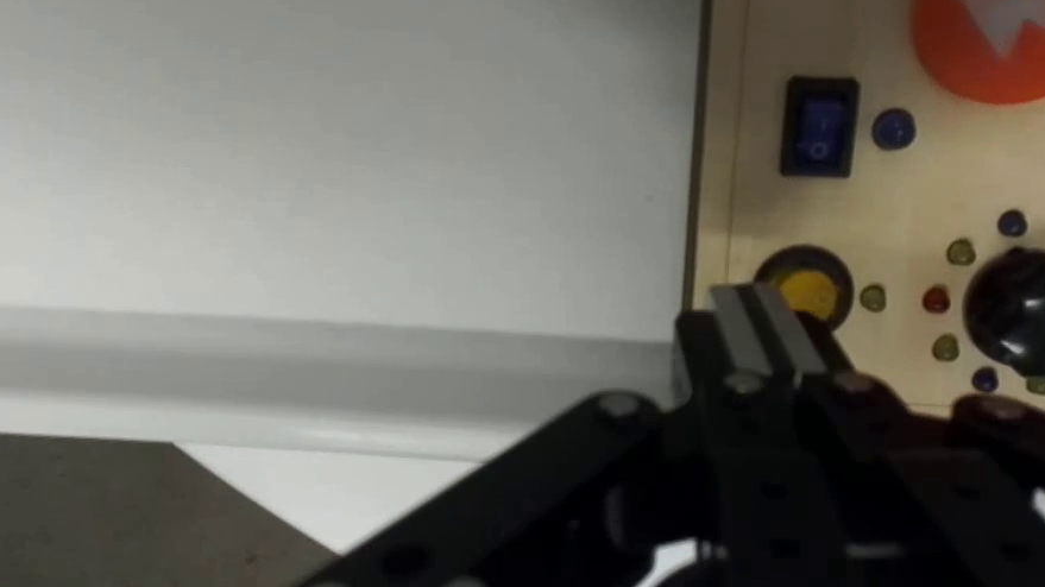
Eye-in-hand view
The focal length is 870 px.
What's the distance to the blue rocker switch from the camera position?
Answer: 19.1 cm
In three-dimensional space, how far apart are the blue rocker switch at (817,128) and the black knob at (1034,309)?
Answer: 6.1 cm
Could you tell me the width of the blue rocker switch?
Answer: 1.6 cm
